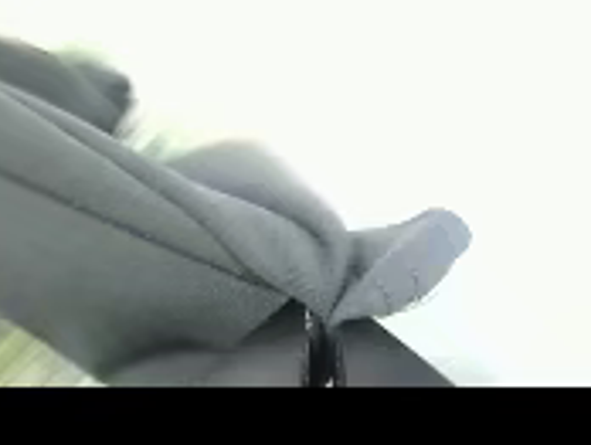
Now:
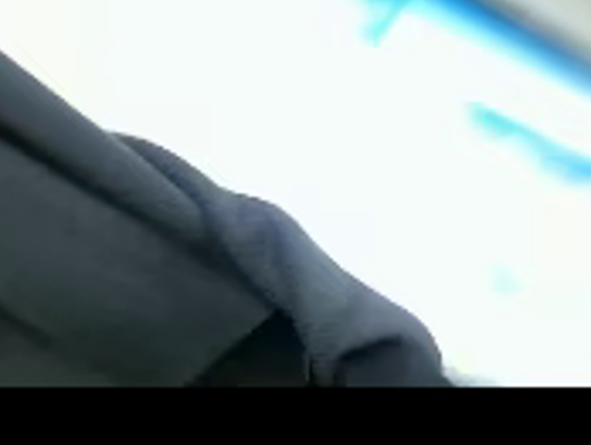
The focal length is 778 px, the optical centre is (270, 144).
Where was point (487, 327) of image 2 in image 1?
out of view
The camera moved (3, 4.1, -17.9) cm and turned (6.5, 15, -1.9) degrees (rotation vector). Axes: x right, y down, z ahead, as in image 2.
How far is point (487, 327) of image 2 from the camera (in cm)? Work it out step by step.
Same point in image 1: out of view, so can't triangulate
Depth ≈ 69.3 cm
